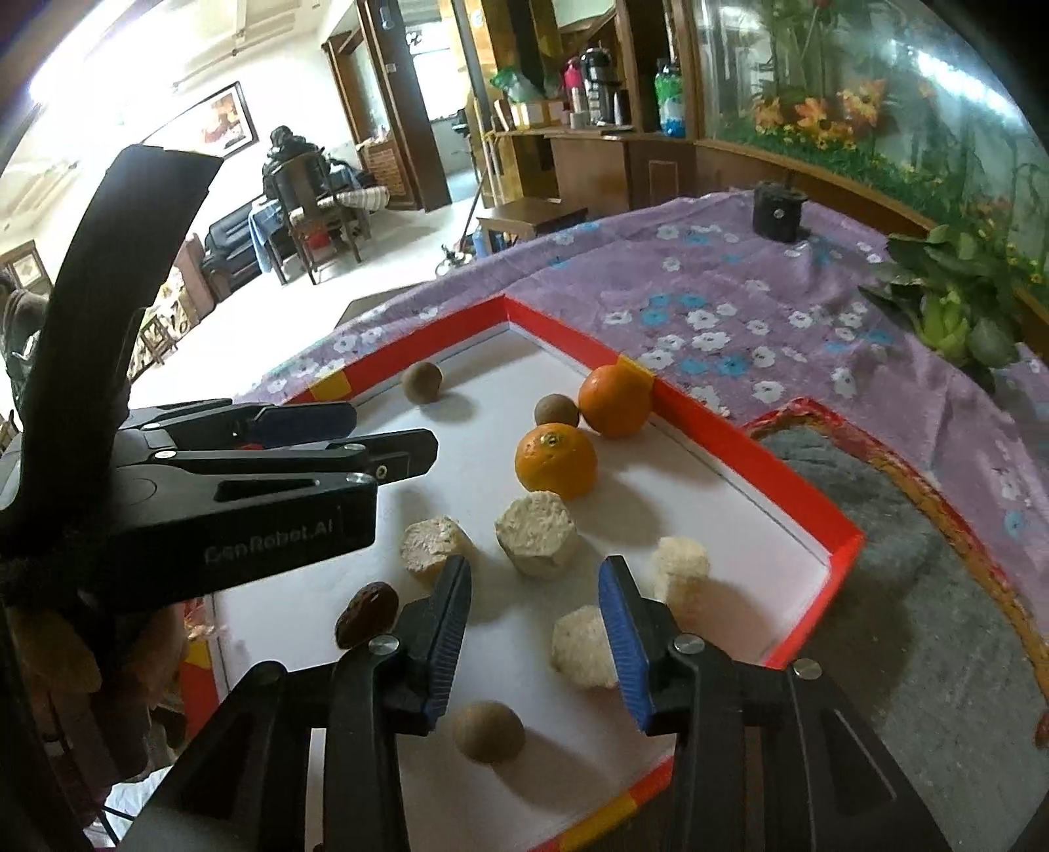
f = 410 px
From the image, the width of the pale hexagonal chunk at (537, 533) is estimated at 1.0 inches.
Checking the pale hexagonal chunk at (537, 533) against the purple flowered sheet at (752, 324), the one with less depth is the pale hexagonal chunk.
